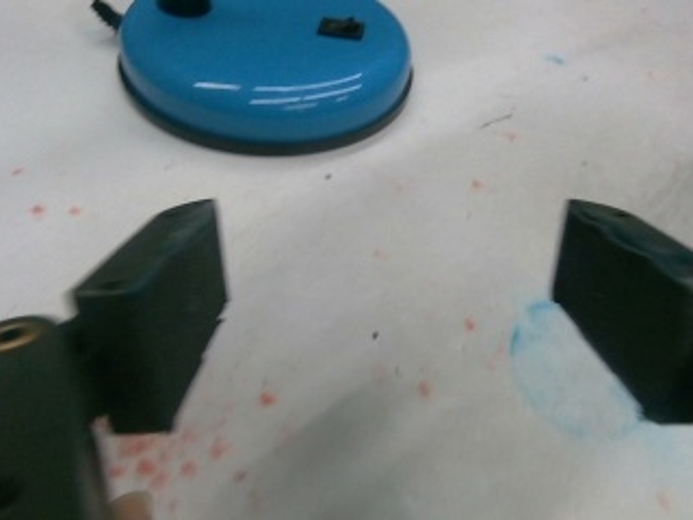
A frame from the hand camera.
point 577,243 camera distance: 0.095 metres
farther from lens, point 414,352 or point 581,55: Point 581,55
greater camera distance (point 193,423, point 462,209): Point 462,209
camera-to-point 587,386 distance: 0.146 metres
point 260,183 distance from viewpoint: 0.192 metres
